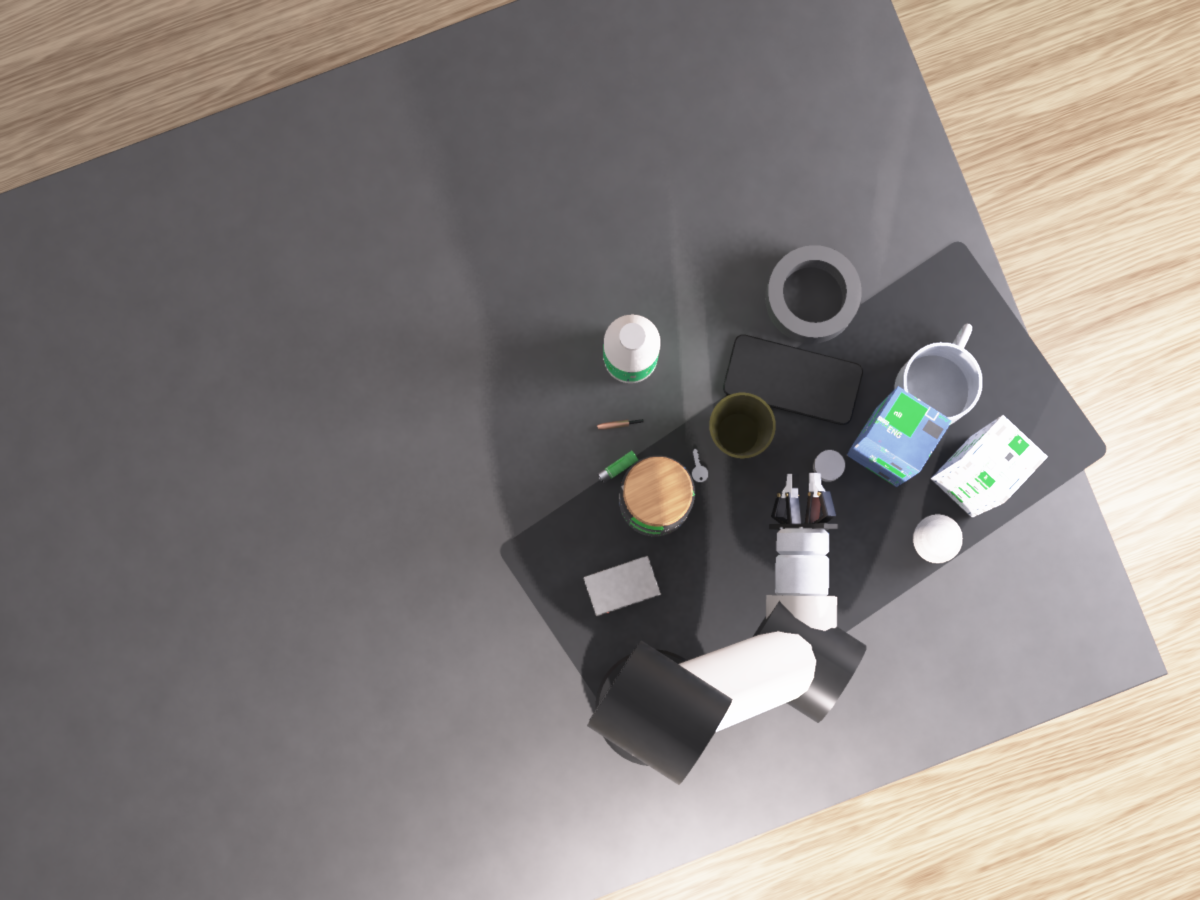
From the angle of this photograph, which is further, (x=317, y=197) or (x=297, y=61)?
(x=297, y=61)

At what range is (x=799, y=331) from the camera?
8.638 feet

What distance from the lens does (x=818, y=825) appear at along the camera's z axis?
337.0cm

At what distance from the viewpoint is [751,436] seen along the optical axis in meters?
2.664

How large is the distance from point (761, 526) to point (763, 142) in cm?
46.9

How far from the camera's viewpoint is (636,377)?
262.9cm

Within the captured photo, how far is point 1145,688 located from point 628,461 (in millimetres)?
1147

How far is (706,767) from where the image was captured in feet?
8.616

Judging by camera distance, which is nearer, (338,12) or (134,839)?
(134,839)

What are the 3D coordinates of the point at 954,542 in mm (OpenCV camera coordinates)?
(416, 108, 2603)

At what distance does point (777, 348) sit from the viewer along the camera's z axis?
105.15 inches

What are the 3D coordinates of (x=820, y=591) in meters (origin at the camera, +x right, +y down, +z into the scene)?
(0.249, 0.160, 2.507)

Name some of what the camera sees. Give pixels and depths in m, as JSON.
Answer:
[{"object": "battery", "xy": [617, 467], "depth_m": 2.649}, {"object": "cup", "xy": [742, 425], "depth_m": 2.665}]

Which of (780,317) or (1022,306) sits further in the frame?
(1022,306)

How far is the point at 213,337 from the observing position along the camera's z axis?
268.0 cm

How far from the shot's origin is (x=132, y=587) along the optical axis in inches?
104.23

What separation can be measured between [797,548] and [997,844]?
1060mm

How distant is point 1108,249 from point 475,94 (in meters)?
1.215
